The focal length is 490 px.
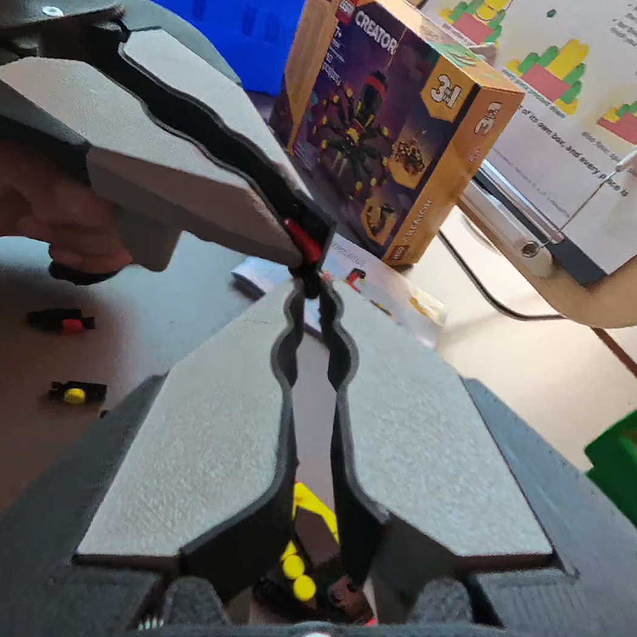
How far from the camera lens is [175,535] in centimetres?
6.5

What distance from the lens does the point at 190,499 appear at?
7.0cm

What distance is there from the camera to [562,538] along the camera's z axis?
66mm

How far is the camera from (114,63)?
0.576 ft

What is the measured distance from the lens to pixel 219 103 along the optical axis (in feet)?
0.518

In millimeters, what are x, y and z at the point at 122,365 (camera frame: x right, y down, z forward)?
(-94, 23, 231)

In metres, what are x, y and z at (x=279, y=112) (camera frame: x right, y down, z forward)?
(-0.037, -0.187, 0.450)

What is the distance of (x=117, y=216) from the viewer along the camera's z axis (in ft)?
0.556

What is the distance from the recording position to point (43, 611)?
57 millimetres

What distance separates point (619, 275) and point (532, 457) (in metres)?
0.286

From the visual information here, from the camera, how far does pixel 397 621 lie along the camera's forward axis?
7.09 inches

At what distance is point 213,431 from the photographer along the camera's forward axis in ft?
0.270

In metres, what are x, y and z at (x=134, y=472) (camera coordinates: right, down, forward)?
(-0.029, 0.024, 0.074)

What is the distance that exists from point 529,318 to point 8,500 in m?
0.376
